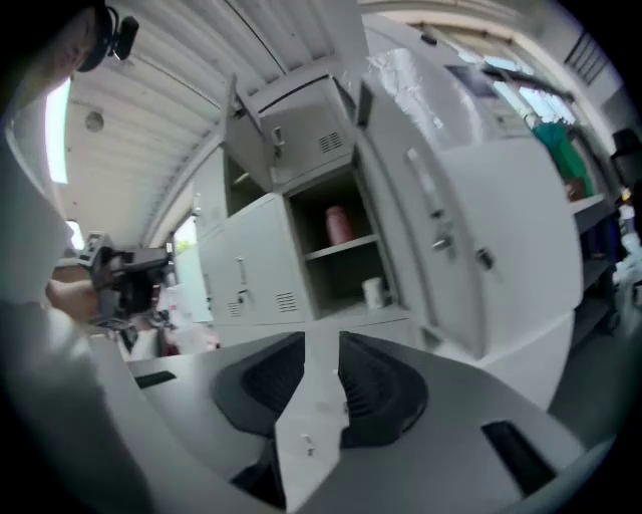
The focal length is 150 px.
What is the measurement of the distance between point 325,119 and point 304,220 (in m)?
0.374

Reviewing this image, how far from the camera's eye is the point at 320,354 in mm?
461

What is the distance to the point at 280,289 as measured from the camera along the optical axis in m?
0.495

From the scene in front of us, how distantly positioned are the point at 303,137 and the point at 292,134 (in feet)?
0.189

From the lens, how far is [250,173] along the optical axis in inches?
15.38

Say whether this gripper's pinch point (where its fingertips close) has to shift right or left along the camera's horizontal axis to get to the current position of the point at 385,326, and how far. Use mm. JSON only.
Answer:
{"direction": "right", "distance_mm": 184}

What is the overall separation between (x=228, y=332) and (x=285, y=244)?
55.2cm

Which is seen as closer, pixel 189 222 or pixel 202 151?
pixel 202 151

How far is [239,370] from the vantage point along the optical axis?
50 mm

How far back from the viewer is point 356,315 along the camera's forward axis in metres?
0.412

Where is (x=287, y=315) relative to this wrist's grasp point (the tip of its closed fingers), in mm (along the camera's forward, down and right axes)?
(386, 143, -112)

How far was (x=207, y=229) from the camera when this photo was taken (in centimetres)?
64.9

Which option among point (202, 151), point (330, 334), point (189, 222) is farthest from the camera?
point (189, 222)

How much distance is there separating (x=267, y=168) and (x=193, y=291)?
274.8cm

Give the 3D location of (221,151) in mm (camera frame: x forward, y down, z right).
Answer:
(617, -570, -535)

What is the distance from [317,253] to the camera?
19.50 inches

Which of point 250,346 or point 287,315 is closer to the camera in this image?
point 250,346

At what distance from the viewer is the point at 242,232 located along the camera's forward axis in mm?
549

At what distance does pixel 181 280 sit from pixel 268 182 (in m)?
3.196

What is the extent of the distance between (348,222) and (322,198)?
144 millimetres

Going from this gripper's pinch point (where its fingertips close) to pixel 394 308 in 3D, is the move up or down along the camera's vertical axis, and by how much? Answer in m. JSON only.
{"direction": "down", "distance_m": 0.086}

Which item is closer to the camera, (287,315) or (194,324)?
(287,315)

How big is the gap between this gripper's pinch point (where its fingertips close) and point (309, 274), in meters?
0.389

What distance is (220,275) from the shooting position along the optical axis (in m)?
0.614

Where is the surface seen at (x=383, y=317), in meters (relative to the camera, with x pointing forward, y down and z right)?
(0.385, 0.163, 0.169)

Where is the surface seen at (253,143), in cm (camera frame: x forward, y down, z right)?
(42.4, -39.9, -23.8)

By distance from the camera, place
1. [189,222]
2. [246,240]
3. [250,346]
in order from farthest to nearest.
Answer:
[189,222]
[246,240]
[250,346]
